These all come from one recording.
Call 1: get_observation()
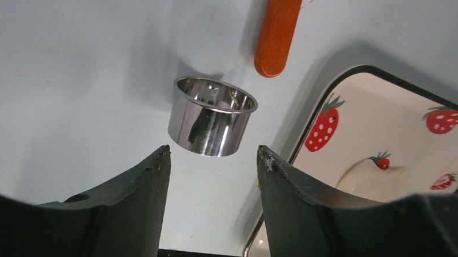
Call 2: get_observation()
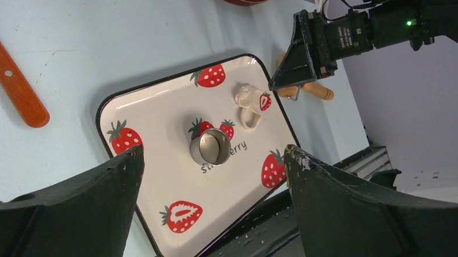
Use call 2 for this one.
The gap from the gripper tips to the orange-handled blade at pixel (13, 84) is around 28.1 cm.
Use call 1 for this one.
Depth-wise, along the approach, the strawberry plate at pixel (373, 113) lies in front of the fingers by 9.9 cm.
